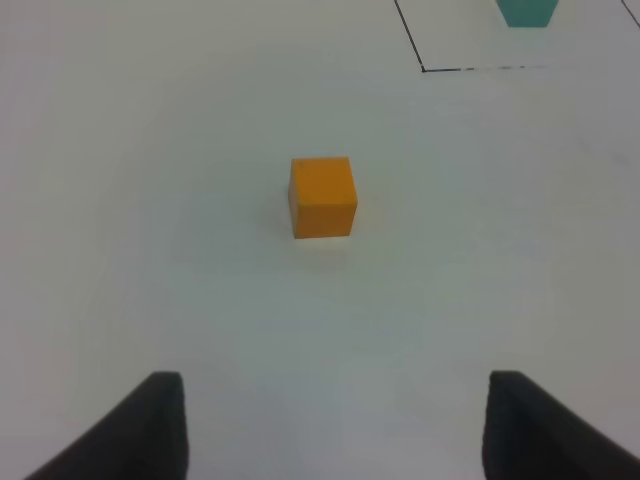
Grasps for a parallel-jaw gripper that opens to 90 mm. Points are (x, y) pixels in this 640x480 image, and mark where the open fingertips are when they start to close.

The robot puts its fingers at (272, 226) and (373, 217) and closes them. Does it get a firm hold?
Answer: Yes

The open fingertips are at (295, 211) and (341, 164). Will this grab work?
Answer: No

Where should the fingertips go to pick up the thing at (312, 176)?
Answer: [[277, 207], [364, 205]]

